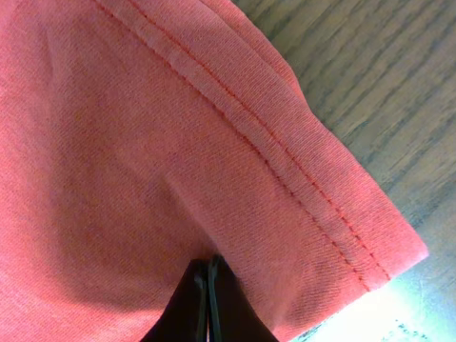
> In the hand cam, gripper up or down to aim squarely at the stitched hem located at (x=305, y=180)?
up
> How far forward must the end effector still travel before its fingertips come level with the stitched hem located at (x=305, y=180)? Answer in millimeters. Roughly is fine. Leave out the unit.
6
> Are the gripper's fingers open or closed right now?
Closed, or very nearly so.
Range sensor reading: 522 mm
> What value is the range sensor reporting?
The range sensor is reporting 522 mm.
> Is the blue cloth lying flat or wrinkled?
The cloth is reddish-pink, not blue, and it has some soft folds in it.
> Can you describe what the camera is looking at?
A piece of reddish-pink fabric with two parallel lines of stitching near its edge fills most of the view. It lies on a wood-grained surface, with a bright pale patch in the lower right corner. The dark tips of a gripper reach in from the bottom and appear to be at the cloth.
